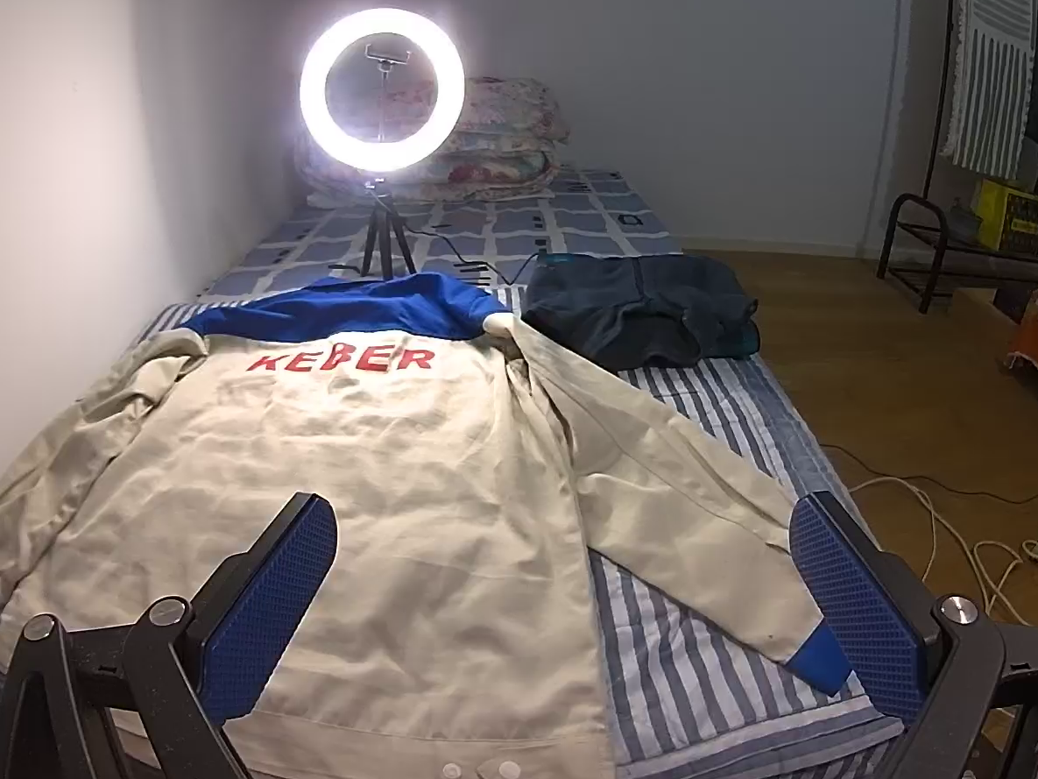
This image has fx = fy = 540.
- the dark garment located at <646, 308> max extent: 31.3 centimetres
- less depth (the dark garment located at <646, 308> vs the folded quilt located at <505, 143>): The dark garment
